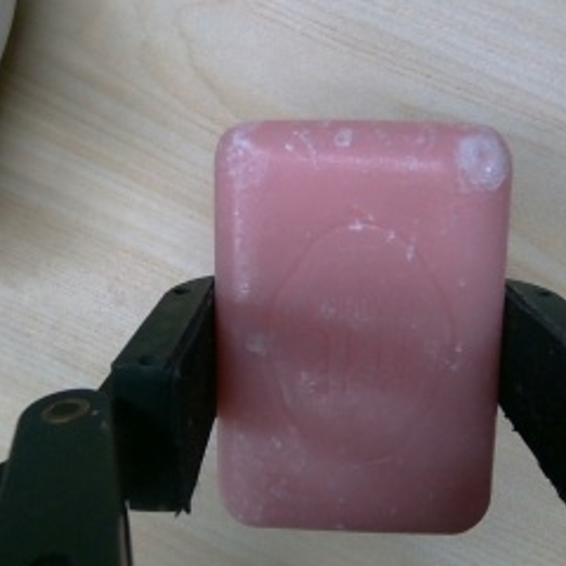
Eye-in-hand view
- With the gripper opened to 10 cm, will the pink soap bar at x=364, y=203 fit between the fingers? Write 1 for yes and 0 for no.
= 1
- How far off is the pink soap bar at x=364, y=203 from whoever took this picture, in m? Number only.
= 0.084
